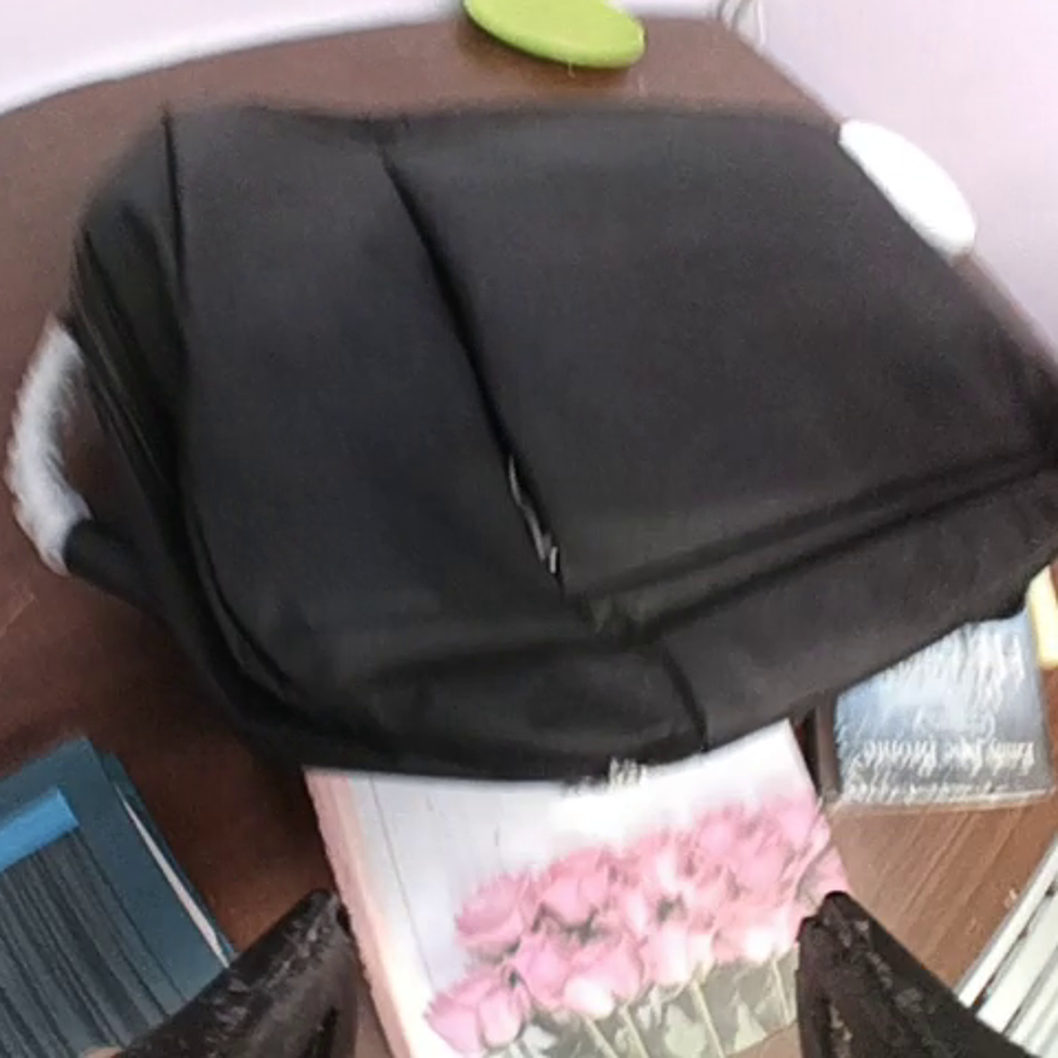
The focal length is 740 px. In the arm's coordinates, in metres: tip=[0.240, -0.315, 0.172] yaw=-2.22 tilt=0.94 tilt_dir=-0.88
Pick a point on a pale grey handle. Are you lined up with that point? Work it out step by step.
Pale grey handle: pixel (47, 455)
Spot straight below the gripper: (450, 915)
Gap right in the image ≈ -0.156 m
Gap up in the image ≈ 0.131 m
Image right, in the arm's axes = (cos(yaw), sin(yaw)) = (cos(-2.22), sin(-2.22)) = (-0.605, -0.797)
Image up, in the arm's axes = (-sin(yaw), cos(yaw)) = (0.797, -0.605)
Move = gap right * image right + gap up * image up = -0.156 * (-0.605, -0.797) + 0.131 * (0.797, -0.605) = (0.199, 0.045) m
Target = tip + move = (0.240, -0.315) + (0.199, 0.045) = (0.439, -0.270) m
Distance to move = sqrt(0.199^2 + 0.045^2) = 0.204 m
Lined up (within 0.02 m)? 0.204 >= 0.02, so no
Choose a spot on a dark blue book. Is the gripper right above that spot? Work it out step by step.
Dark blue book: pixel (942, 713)
Spot straight below the gripper: (450, 915)
Gap right in the image ≈ 0.220 m
Gap up in the image ≈ 0.080 m
Image right, in the arm's axes = (cos(yaw), sin(yaw)) = (cos(-2.22), sin(-2.22)) = (-0.605, -0.797)
Image up, in the arm's axes = (-sin(yaw), cos(yaw)) = (0.797, -0.605)
Move = gap right * image right + gap up * image up = 0.220 * (-0.605, -0.797) + 0.080 * (0.797, -0.605) = (-0.069, -0.224) m
Target = tip + move = (0.240, -0.315) + (-0.069, -0.224) = (0.171, -0.539) m
Distance to move = sqrt((-0.069)^2 + (-0.224)^2) = 0.234 m
Lined up (within 0.02 m)? 0.234 >= 0.02, so no
